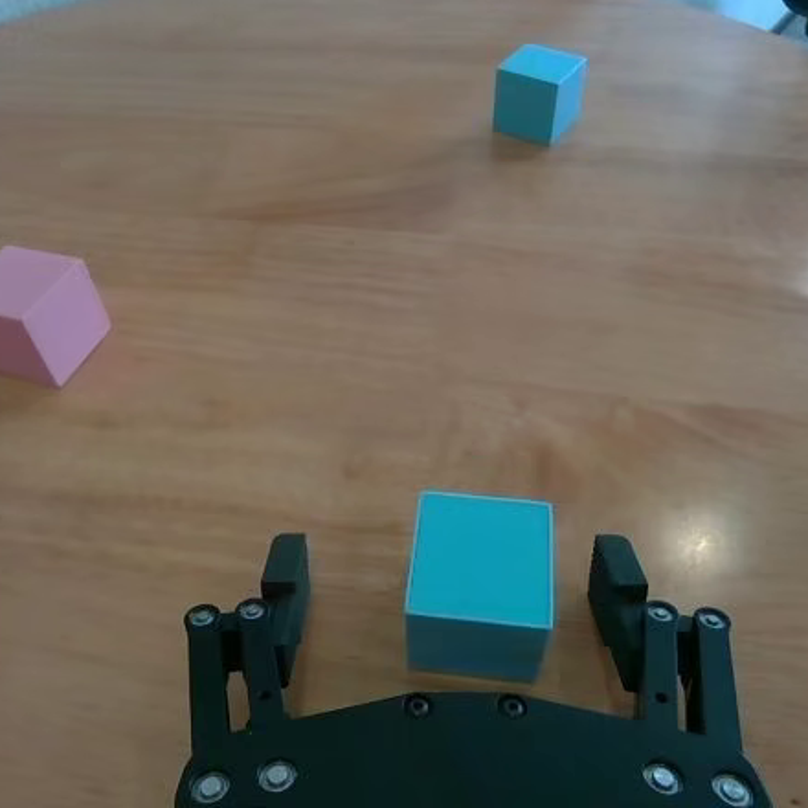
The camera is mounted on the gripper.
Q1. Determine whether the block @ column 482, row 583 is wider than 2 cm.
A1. Yep.

